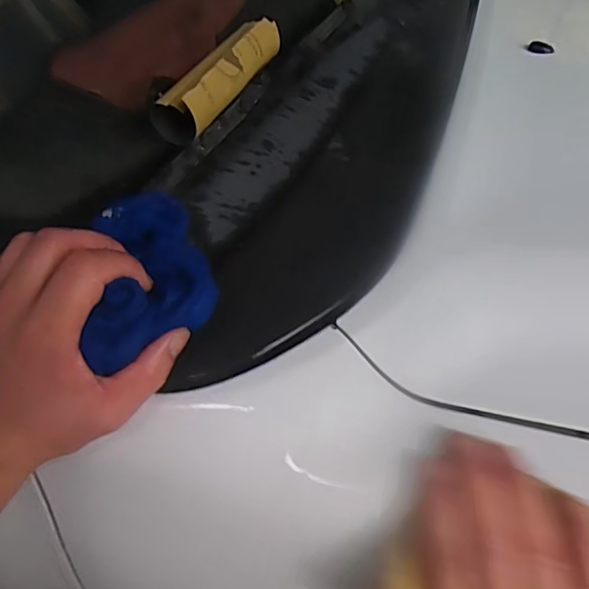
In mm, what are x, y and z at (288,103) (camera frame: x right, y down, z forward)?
(-5, -178, 476)

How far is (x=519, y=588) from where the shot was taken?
240 millimetres

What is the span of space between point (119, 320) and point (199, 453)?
9.5cm

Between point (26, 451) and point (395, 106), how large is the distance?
0.40 meters

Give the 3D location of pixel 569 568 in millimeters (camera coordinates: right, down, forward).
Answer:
(130, 129, 241)

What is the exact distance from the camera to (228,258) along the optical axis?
0.36 metres

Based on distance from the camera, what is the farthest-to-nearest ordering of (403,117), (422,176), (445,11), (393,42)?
(445,11) > (393,42) > (403,117) > (422,176)

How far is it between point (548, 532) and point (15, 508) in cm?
33.4

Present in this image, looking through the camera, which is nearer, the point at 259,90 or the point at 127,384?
the point at 127,384

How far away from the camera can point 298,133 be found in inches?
17.94

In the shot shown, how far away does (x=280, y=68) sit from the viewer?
0.50 m

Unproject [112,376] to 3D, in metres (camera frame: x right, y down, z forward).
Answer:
(-0.099, 0.045, 0.278)

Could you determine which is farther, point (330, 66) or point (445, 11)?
point (445, 11)

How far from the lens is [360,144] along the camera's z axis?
43.0cm

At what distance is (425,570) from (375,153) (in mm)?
307

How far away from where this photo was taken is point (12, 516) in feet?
1.15

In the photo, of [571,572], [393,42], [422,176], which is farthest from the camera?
[393,42]

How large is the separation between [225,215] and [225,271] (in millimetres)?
61

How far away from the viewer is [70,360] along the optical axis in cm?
26.2

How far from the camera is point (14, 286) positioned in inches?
10.44

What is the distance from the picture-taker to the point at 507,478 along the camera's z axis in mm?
259

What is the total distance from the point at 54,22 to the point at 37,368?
1648mm

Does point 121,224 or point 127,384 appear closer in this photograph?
point 127,384
